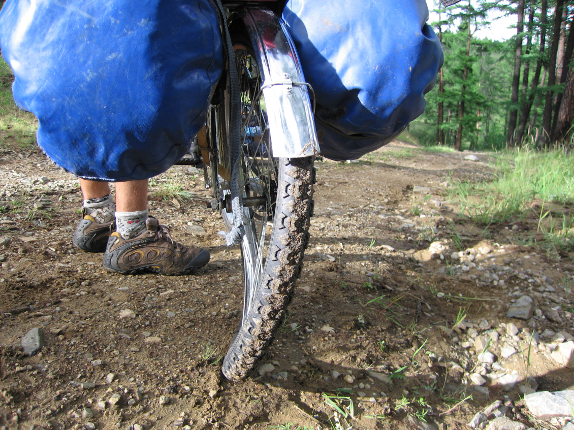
**How far into the scene is the metal fender at 282,87, counting from the camera? Use meters.**
0.844 m

**am i right that the shoe sole at 157,270 is further from camera than the spot at 92,117**
yes

**What's the z-distance of the spot at 298,14 from the camera? Use meters.**
0.896 m

**Say the depth of the spot at 572,259. Use meters.**
1.695 m

